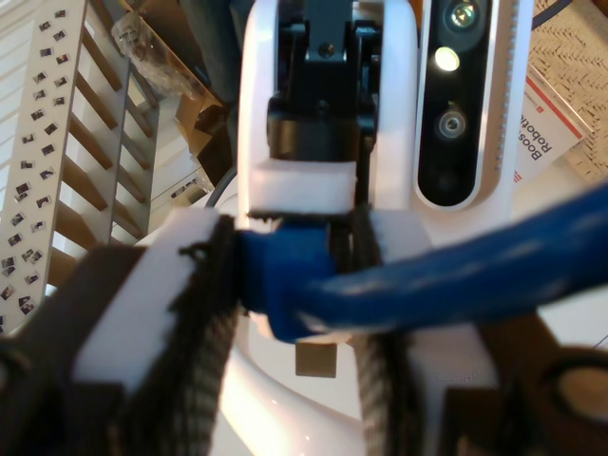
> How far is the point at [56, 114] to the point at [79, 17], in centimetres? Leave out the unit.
45.8
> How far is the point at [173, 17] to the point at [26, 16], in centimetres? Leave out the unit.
75.3
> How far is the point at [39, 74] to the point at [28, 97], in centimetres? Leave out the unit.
11.2
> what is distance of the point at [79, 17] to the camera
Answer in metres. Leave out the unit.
2.578
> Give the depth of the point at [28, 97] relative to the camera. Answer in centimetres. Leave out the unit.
250.5
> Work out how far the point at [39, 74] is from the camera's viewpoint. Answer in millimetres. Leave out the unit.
2526
